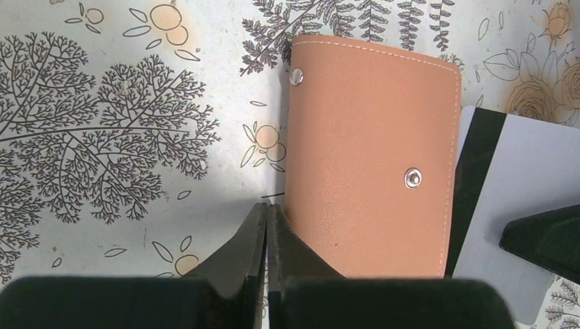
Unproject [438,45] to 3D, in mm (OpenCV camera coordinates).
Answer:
(72, -58, 180)

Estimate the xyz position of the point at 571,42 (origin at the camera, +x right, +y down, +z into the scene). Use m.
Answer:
(0.161, -0.070, 0.213)

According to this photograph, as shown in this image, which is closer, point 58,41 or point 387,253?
point 58,41

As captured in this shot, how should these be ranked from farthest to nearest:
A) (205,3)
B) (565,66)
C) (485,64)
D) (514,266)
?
(565,66), (485,64), (514,266), (205,3)

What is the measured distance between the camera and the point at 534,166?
15.8 cm

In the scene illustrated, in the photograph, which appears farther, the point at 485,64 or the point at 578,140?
the point at 485,64

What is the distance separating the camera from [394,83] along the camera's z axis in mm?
146

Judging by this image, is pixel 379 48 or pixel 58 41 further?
pixel 379 48

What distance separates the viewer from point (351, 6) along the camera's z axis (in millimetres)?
161

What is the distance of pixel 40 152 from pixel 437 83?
0.154 meters

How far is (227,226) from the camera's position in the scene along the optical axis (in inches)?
5.80

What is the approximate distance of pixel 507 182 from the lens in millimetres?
161

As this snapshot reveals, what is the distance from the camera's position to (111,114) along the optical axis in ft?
0.423

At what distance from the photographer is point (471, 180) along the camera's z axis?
0.165 meters

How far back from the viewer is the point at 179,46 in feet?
0.446

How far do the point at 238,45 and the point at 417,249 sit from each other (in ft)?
0.369

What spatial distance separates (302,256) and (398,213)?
73mm

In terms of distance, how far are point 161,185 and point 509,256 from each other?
0.150 m

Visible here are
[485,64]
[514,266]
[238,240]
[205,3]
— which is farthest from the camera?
[485,64]

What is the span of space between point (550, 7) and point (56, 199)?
0.261 m

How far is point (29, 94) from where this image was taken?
0.391ft

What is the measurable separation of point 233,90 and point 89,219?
73mm

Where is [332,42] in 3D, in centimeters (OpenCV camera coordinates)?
(1.6, -4.6, 13.9)
